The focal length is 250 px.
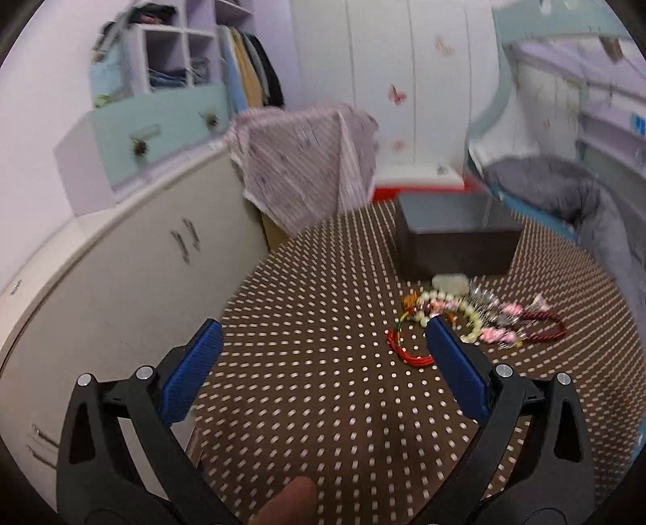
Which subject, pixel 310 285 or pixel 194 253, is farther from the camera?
pixel 194 253

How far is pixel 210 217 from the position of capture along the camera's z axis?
814 millimetres

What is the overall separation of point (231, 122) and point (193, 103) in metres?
0.204

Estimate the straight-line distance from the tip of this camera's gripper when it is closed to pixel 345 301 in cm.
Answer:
12.9

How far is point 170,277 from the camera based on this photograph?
0.621m

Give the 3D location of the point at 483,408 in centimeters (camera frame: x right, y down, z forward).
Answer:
(4.8, 4.9, 5.2)

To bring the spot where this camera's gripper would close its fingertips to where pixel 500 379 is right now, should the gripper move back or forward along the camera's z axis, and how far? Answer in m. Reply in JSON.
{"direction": "back", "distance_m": 0.074}

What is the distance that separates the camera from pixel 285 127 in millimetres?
895

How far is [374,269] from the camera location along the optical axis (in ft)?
0.947

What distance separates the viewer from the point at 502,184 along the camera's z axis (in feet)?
3.479

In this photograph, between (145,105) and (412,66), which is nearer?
(145,105)

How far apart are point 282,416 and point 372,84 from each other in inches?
65.89

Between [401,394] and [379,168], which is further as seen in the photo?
[379,168]

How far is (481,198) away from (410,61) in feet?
4.805

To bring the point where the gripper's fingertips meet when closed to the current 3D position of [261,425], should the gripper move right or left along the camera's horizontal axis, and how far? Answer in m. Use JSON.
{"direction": "left", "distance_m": 0.048}

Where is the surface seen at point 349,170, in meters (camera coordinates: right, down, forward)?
(0.096, -0.296, 0.904)

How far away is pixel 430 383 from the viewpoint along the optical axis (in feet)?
0.539

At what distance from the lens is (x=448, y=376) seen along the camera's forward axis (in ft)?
0.268

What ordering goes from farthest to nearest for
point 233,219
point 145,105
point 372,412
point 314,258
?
point 233,219
point 145,105
point 314,258
point 372,412

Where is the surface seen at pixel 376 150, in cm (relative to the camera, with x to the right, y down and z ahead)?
(35.0, -66.7, 155.9)

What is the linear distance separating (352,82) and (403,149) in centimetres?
56.3

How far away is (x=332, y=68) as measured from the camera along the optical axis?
50.23 inches

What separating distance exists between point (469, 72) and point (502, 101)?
29.6 centimetres

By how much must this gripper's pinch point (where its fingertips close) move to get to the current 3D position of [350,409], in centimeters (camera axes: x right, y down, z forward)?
(2.0, 8.5, 2.8)

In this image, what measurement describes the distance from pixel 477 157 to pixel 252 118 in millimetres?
1328

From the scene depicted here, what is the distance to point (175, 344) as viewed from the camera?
61.3cm

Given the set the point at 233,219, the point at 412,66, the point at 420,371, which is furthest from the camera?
the point at 412,66
